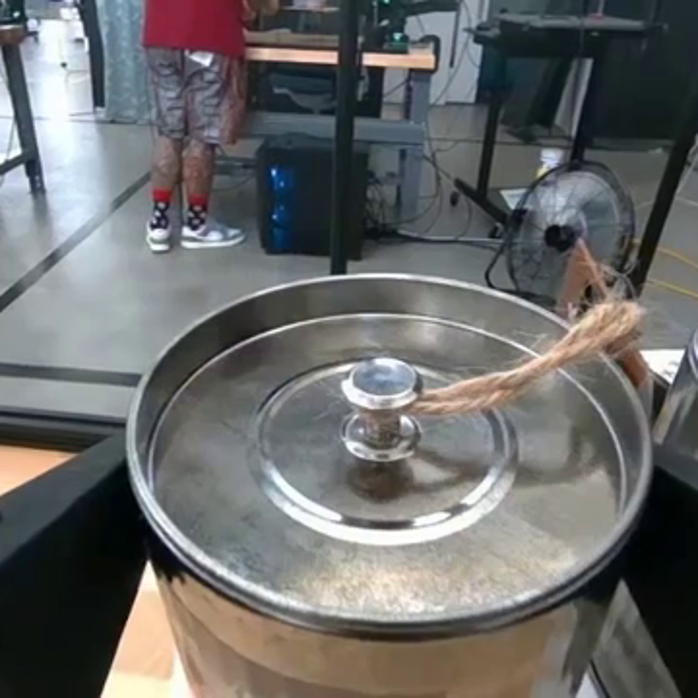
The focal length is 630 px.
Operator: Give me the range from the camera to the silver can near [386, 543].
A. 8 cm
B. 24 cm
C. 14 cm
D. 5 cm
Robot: A.
